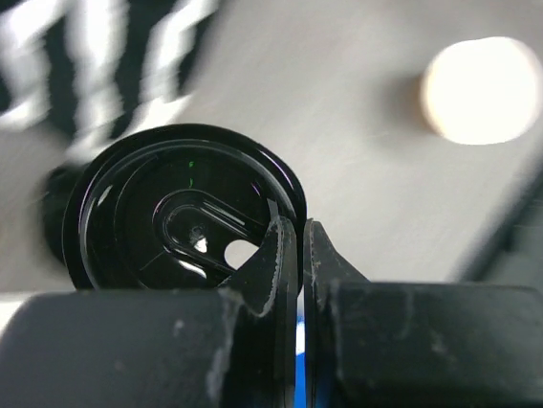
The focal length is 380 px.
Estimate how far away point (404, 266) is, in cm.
42.7
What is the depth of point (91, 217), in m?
0.145
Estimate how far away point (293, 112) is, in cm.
39.1
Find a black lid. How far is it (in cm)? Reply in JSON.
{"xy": [158, 207], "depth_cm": 15.5}
